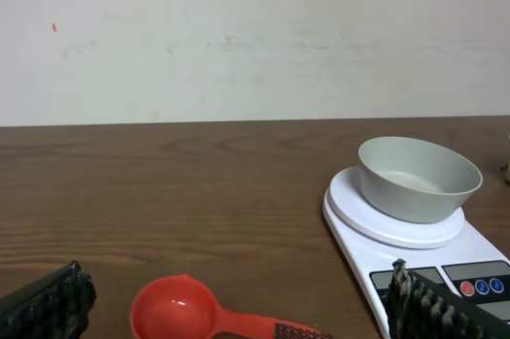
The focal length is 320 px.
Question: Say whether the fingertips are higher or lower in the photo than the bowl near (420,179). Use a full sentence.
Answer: The fingertips are lower in the photo.

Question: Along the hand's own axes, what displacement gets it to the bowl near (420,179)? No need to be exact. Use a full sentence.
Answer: The fingertips will meet the bowl near (420,179) after a gripper-frame move of 8 in to the right, 4 in down and 11 in forward.

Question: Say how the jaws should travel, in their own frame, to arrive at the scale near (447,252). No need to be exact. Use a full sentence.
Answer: In the end effector's own frame, reaching the scale near (447,252) takes a move of 8 in to the right, 5 in down and 7 in forward.

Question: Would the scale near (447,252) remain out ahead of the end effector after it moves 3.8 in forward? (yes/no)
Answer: yes

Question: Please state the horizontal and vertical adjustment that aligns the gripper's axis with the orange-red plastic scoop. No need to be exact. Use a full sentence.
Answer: Aligning the claw with the orange-red plastic scoop in the gripper's own frame takes 2 in to the left and 6 in down.

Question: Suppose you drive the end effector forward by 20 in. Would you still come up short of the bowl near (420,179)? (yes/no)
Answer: no

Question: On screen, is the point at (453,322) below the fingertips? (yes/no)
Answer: Yes.

